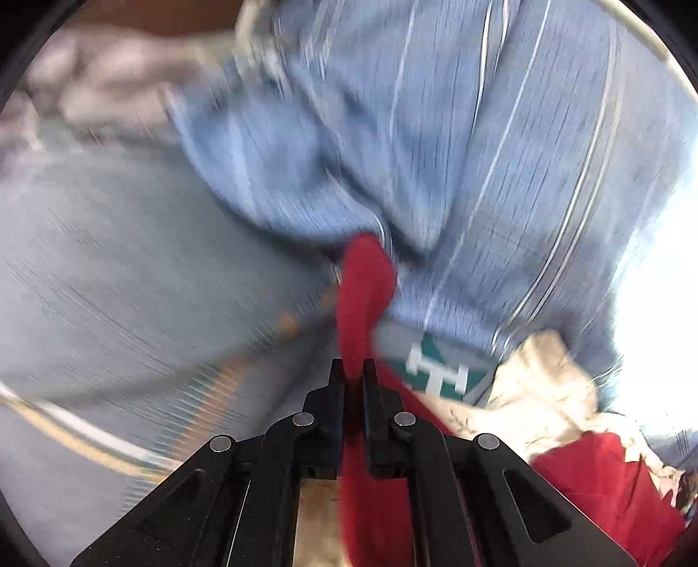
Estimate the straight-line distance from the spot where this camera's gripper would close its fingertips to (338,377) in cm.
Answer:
2.3

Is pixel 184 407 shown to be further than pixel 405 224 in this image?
No

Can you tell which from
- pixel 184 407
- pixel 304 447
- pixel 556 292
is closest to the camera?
pixel 304 447

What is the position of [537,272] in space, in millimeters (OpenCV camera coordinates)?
(162, -20, 192)

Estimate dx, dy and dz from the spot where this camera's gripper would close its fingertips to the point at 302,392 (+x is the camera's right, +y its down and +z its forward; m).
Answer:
(-0.036, 0.038, 0.066)

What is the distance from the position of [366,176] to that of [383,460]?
0.205 m

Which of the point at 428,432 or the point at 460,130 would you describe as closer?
the point at 428,432

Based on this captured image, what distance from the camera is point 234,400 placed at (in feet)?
0.502

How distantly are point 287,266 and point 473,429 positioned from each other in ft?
0.637

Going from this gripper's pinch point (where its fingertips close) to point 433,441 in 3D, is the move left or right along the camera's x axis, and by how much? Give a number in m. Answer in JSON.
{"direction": "right", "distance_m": 0.024}

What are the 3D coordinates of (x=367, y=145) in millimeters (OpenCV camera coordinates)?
(15, -128, 203)

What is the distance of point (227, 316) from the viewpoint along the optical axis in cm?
15.5

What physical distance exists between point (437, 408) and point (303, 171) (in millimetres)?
212

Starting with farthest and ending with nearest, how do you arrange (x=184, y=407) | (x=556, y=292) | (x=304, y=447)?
(x=556, y=292)
(x=184, y=407)
(x=304, y=447)

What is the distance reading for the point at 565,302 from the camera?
0.585 feet

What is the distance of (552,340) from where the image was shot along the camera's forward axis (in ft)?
0.636

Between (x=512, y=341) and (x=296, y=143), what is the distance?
0.262m

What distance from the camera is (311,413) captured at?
0.084 metres

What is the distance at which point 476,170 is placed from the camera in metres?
0.182

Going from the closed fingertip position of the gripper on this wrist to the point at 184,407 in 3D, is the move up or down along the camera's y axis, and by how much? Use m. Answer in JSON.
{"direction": "down", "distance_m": 0.028}

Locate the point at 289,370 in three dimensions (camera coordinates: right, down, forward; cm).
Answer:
(-4.5, 5.5, 19.6)

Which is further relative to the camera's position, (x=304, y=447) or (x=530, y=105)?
(x=530, y=105)

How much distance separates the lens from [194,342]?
137mm

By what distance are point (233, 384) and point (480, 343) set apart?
222mm

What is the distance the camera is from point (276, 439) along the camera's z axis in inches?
2.64

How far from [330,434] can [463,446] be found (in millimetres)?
41

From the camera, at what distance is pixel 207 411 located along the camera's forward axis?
136 millimetres
